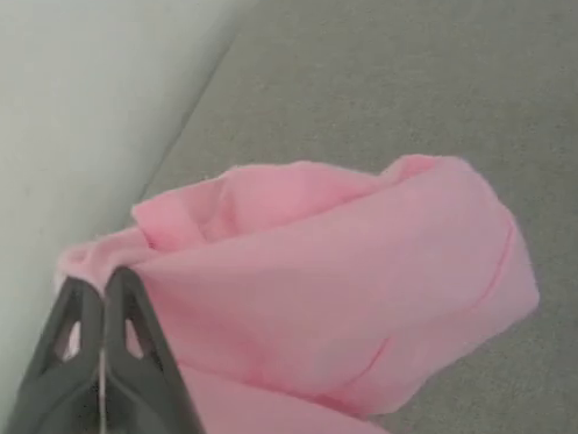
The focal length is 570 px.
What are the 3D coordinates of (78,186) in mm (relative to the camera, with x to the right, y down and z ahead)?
(-195, -28, 512)

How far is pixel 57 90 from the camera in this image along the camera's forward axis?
17.77 inches

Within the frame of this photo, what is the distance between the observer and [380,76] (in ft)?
1.725

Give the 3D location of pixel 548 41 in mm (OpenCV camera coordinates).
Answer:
(201, -141, 522)

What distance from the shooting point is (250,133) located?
511 millimetres

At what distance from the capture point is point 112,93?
523 mm

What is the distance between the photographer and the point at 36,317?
509 millimetres

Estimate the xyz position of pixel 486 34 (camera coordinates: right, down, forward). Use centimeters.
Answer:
(16.0, -15.4, 53.6)

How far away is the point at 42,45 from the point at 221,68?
0.648 feet

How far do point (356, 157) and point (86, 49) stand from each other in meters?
0.242

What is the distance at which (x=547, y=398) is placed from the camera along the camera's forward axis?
375 millimetres

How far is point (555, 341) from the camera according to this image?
0.392 metres

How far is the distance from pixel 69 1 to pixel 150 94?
0.161 m

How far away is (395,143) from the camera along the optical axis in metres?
0.480

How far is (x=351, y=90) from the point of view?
521mm
